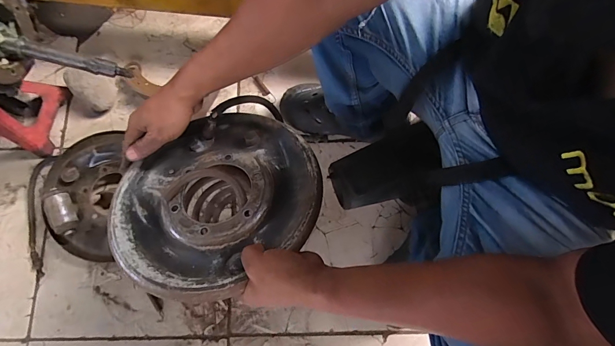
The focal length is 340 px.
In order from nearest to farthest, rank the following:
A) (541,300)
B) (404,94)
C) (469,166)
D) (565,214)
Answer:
(541,300) → (565,214) → (469,166) → (404,94)

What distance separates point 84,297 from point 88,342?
87mm

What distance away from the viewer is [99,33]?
0.84 m

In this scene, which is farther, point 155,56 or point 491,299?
point 155,56

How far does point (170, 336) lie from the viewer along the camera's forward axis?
0.67m

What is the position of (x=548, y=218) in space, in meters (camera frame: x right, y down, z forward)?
(0.266, 0.050, 0.371)

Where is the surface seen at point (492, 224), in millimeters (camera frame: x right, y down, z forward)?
(215, 60, 390)

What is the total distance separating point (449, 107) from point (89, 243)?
0.71 metres

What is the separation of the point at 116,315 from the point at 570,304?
75.6 cm

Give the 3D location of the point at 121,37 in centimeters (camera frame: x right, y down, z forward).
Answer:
(-46.5, -33.9, 84.1)

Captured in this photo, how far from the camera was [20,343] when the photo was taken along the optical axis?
66.7 cm

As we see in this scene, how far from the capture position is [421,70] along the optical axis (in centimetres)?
44.9

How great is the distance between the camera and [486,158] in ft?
1.38

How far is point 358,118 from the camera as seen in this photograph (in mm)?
653

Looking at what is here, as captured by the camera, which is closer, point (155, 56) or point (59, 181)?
point (59, 181)

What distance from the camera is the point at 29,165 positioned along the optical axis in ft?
2.51

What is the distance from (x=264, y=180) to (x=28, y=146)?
641 mm

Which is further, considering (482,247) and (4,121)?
(4,121)

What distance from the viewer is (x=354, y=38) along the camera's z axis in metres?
0.45

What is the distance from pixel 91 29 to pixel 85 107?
0.748 ft

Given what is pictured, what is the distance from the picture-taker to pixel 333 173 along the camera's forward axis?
58.5cm

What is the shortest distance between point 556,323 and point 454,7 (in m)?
0.36

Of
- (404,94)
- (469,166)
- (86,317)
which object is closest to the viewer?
(469,166)
